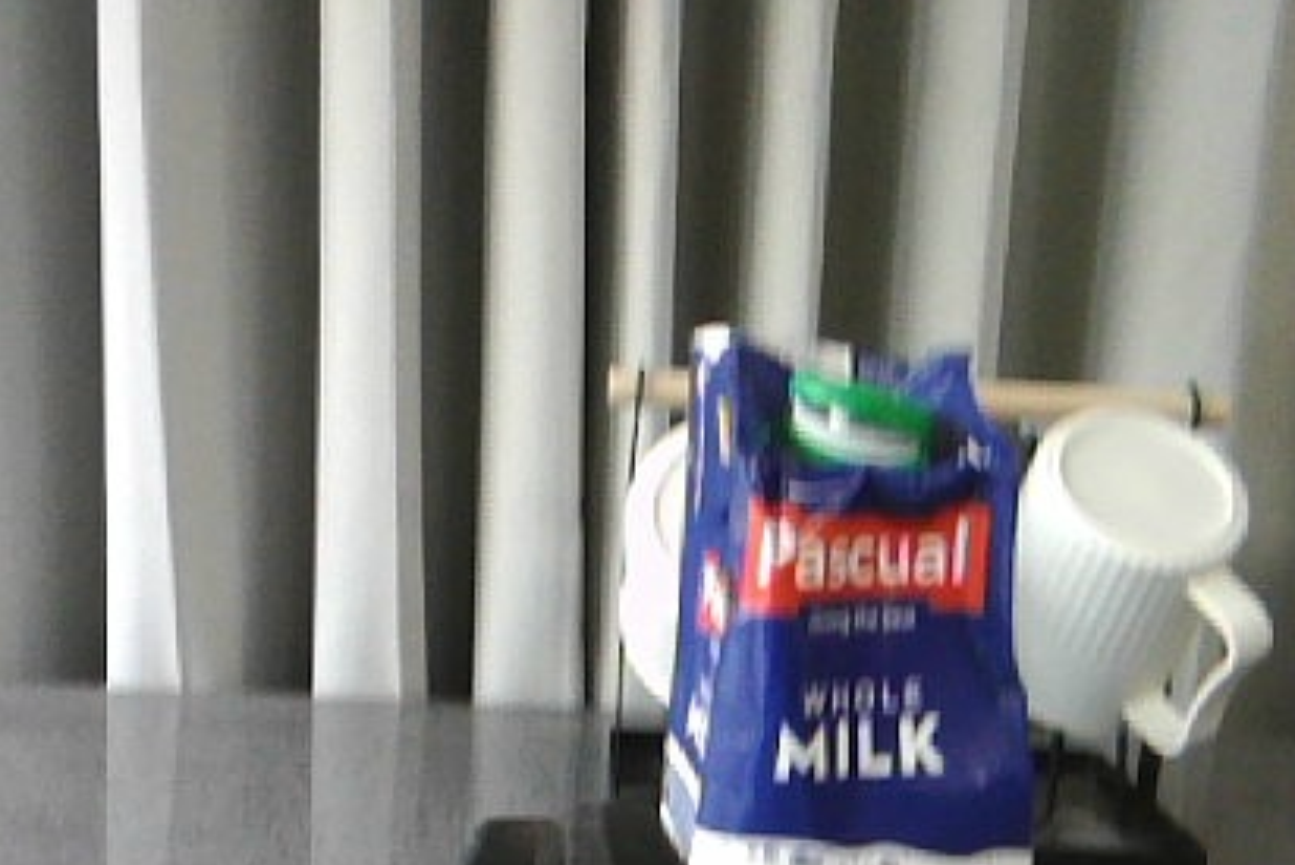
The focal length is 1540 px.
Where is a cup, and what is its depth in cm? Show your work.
Location: (1136, 511)
Opposite edges: (1144, 413), (1144, 737)
Span in the image = 737 - 413 = 324 px
Real span ≈ 12.1 cm
Depth = focal length × real span / span in the image = 1540 × 12.1 / 324 = 57.5 cm
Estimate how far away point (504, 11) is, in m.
0.719
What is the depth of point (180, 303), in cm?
75.6
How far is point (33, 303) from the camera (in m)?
0.787
